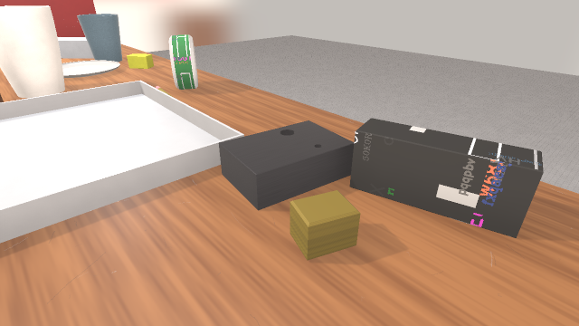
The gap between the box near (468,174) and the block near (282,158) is 0.7 centimetres.
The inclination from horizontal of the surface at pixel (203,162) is 90°.
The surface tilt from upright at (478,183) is 0°.
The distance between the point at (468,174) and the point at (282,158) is 13.3 centimetres.
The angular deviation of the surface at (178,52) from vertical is 33°.
